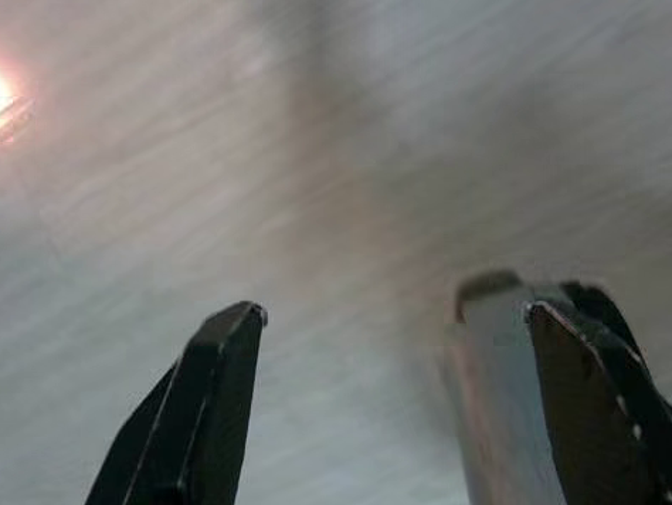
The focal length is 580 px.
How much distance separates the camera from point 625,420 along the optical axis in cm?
7.4

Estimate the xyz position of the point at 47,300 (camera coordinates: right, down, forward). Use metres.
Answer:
(-0.241, 0.039, 0.493)

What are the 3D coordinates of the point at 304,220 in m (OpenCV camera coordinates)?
(-0.024, -0.025, 0.443)

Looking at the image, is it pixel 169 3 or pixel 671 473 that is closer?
pixel 671 473

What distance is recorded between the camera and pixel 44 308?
49.5 cm

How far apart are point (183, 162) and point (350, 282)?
16.1 centimetres

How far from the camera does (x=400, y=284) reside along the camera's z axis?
433 mm

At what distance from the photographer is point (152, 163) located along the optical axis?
1.507 ft

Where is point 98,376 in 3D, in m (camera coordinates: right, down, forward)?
(-0.198, 0.103, 0.494)

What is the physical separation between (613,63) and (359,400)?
0.306 meters

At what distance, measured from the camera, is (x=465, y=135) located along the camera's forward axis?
0.411 metres

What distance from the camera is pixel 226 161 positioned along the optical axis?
0.448 metres

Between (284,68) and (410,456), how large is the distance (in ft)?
1.014

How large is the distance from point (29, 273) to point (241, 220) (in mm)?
193

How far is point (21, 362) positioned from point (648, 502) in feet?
1.763

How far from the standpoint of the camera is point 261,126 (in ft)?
1.444

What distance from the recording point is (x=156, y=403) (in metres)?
0.079

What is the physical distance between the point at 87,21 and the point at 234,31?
0.122 meters

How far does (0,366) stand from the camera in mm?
511

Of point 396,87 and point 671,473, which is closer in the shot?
point 671,473

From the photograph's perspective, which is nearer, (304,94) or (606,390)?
(606,390)
